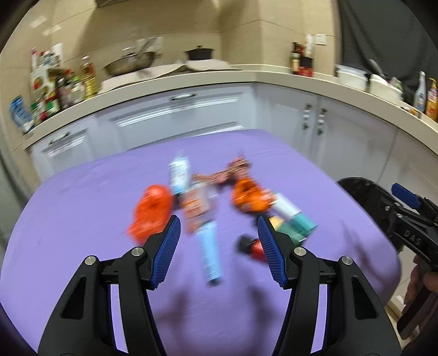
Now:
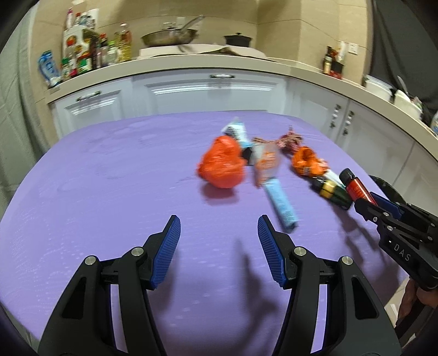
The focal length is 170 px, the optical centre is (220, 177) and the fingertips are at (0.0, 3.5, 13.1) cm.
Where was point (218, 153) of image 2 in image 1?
[142, 209]
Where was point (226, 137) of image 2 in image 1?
[157, 185]
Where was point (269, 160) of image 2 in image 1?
[194, 209]
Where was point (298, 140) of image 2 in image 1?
[242, 168]
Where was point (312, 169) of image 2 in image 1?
[254, 205]
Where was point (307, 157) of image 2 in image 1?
[248, 190]
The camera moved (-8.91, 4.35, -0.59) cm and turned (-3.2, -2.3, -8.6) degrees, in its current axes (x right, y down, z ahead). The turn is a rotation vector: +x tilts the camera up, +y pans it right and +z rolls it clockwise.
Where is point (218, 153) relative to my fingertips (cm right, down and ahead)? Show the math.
Match in image 1: (142, 209)
Lens distortion: too large to triangulate
Depth ≈ 20.4 cm
Right of the camera = (x − centre x) × depth ÷ focal length = (218 − 220) × 20.4 ÷ 170 = -0.2 cm
Down from the camera = (y − centre y) × depth ÷ focal length = (153 − 177) × 20.4 ÷ 170 = -2.9 cm
From the fingertips = (right, down, depth) − fingertips = (-0.2, -2.9, 20.4) − (0.0, 3.5, 13.1) = (-0.2, -6.4, 7.3) cm
Between the fingers? no
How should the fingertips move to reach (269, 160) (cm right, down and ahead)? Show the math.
Match in image 1: (194, 209)
Lens distortion: small
With the camera's turn undone = (194, 209) rotated by (3.2, 2.3, 8.6) degrees = (197, 195)
Shift in x = 197 − 269 = -72 px
Pixels from centre = 197 − 220 = -23 px
Depth = (focal length × move right − pixels from centre × move ahead) ÷ shift = (170 × (-8.91) − (-23) × (-0.59)) ÷ (-72) = (-1514.7 − 13.57) ÷ (-72) = -1528.27 ÷ (-72) = 21.2 cm
Right of the camera ≈ 6.3 cm
Down from the camera ≈ -2.2 cm
From the fingertips = (right, down, depth) − fingertips = (6.3, -2.2, 21.2) − (0.0, 3.5, 13.1) = (6.3, -5.7, 8.1) cm
Between the fingers? no
